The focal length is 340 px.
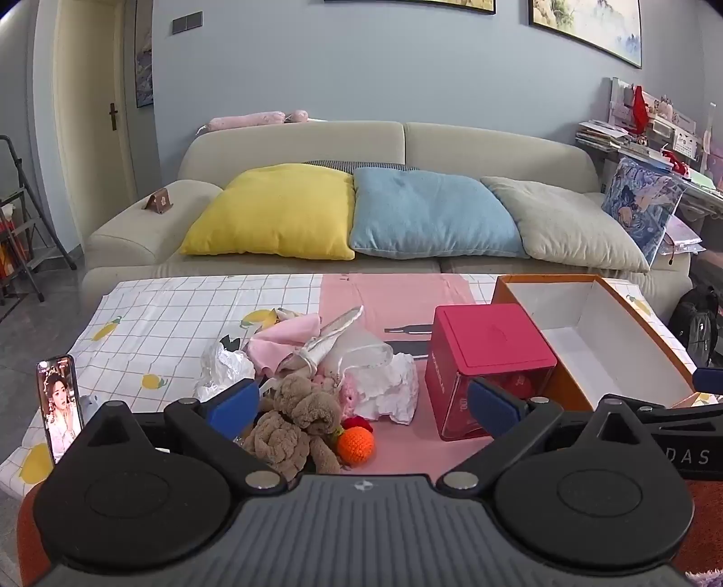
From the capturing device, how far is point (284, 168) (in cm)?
95.3

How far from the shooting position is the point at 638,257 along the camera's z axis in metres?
0.71

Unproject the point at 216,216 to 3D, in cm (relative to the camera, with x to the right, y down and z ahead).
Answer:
(-36.7, -21.2, 75.7)

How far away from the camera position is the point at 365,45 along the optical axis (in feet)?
3.89

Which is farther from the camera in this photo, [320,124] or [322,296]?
[320,124]

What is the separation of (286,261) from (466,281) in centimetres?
40.4

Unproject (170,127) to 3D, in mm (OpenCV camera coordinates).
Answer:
(-992, -895, 1340)

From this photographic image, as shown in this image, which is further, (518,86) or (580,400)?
(518,86)

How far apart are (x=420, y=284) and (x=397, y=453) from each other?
0.38 metres

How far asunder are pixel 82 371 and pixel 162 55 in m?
1.61

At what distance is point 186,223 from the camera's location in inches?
38.08

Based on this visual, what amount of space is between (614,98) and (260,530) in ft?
6.92

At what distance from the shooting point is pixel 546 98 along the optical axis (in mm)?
1279

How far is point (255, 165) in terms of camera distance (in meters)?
1.28

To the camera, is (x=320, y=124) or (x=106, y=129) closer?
(x=320, y=124)

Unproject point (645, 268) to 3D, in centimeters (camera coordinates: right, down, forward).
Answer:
(81.2, -9.8, 71.8)

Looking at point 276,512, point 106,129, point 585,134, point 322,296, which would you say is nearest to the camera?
point 276,512

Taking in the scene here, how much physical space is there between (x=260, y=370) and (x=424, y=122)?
1403mm

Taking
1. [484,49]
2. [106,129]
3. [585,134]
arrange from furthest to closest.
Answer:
[106,129]
[585,134]
[484,49]

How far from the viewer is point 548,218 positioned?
0.75 meters

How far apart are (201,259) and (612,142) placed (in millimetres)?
1722

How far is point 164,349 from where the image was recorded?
19.54 inches

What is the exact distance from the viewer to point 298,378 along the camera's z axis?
355 millimetres
